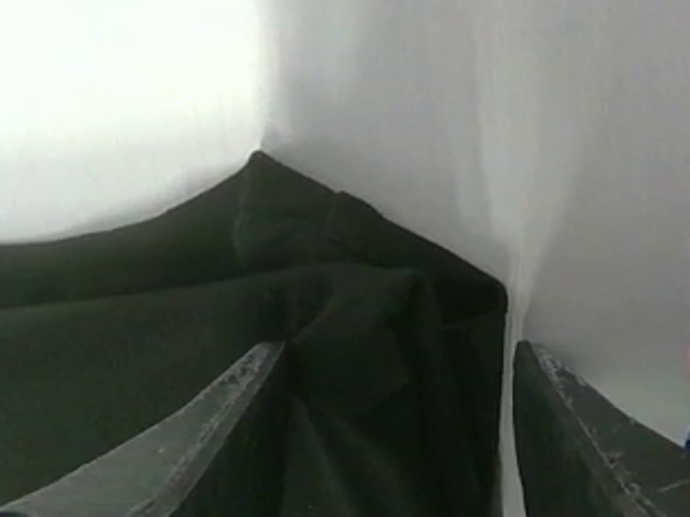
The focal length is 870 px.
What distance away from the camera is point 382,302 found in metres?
0.157

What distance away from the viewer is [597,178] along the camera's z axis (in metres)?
0.151

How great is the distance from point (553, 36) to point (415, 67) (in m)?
0.028

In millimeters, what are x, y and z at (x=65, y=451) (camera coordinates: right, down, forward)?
(-62, 43, 201)

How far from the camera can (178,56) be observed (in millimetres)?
200

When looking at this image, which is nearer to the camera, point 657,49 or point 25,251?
point 657,49

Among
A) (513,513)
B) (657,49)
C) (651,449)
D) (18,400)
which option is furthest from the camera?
(18,400)

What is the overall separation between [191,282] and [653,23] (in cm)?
10.2

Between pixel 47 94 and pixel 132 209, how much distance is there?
3.9 cm

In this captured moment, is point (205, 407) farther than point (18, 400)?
No

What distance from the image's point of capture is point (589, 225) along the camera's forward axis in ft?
0.503

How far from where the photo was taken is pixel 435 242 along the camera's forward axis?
17.2 centimetres

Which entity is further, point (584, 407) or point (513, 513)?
point (513, 513)

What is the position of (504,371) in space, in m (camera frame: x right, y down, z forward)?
(0.029, 0.021, 0.161)

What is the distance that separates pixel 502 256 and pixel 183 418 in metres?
0.075

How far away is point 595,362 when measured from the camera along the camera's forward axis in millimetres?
156

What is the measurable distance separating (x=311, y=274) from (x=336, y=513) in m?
0.047

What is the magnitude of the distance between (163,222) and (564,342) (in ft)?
0.286

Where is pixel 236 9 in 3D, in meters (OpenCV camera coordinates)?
(-0.023, -0.053, 0.188)

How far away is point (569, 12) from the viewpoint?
148mm

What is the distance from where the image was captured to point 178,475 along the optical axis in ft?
0.305

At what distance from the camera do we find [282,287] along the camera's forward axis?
0.168m

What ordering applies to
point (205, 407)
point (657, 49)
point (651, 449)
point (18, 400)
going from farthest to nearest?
point (18, 400), point (657, 49), point (205, 407), point (651, 449)
